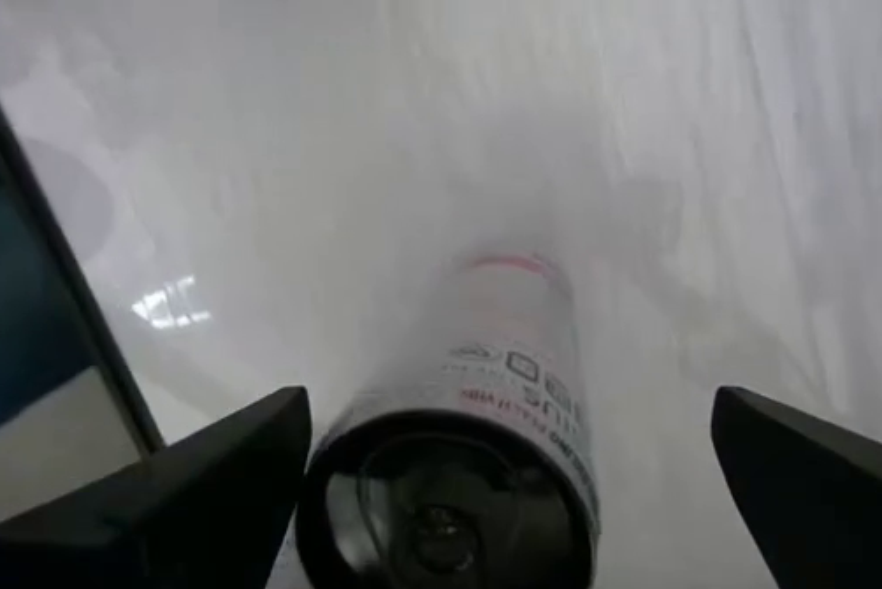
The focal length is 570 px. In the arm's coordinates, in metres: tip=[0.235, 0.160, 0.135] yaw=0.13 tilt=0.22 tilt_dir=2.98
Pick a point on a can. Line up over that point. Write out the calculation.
Can: at (447, 509)
Spot straight below the gripper: (523, 412)
Offset right in the picture ≈ -0.011 m
Offset up in the picture ≈ -0.012 m
Picture right, in the arm's axes = (cos(yaw), sin(yaw)) = (cos(0.13), sin(0.13)) = (0.992, 0.130)
Picture up, in the arm's axes = (-sin(yaw), cos(yaw)) = (-0.130, 0.992)
Move = offset right × picture right + offset up × picture up = -0.011 × (0.992, 0.130) + (-0.012) × (-0.130, 0.992) = (-0.009, -0.013) m
New position = tip + move = (0.235, 0.160) + (-0.009, -0.013) = (0.226, 0.147) m
Length of the move = √((-0.009)² + (-0.013)²) = 0.016 m
Already lined up (within 0.02 m)? 0.016 < 0.02, so yes
